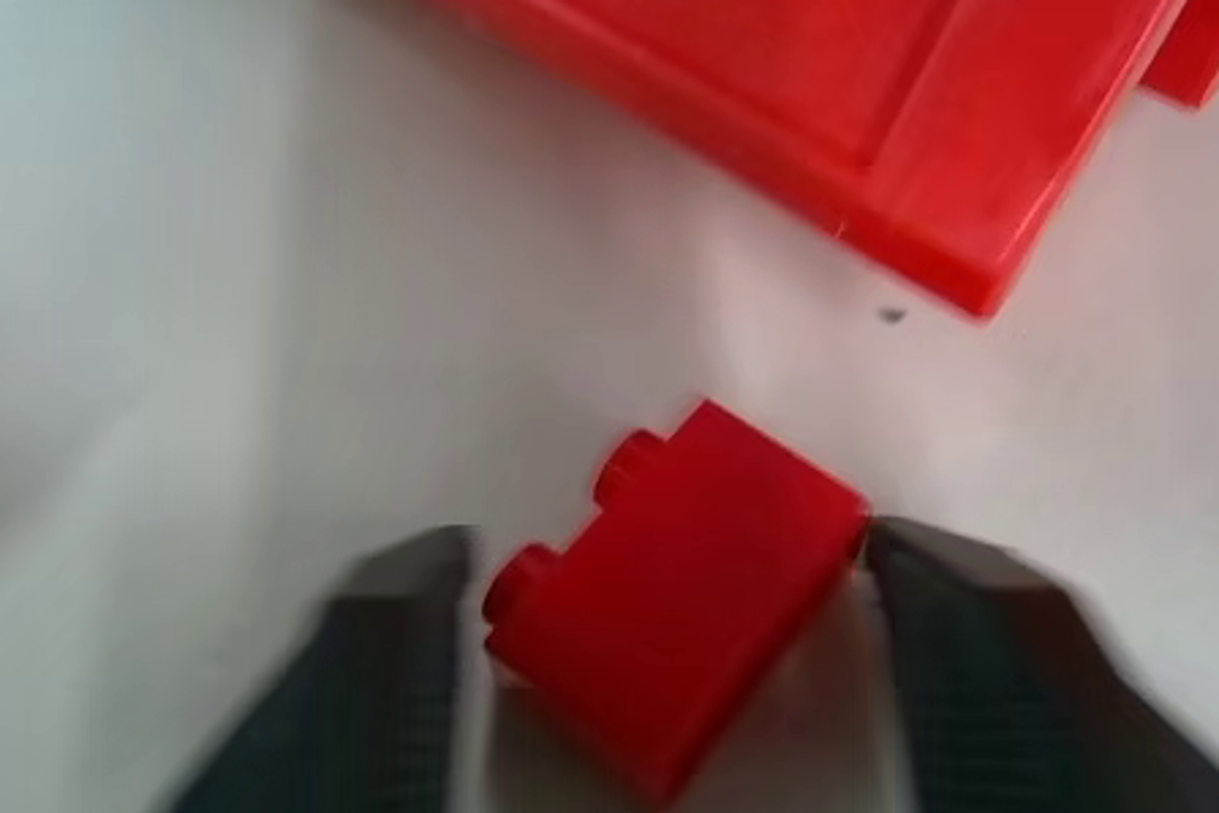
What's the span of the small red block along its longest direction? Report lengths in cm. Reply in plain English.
Looks like 3.5 cm.
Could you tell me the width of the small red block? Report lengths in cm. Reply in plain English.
I'd say 2.2 cm.
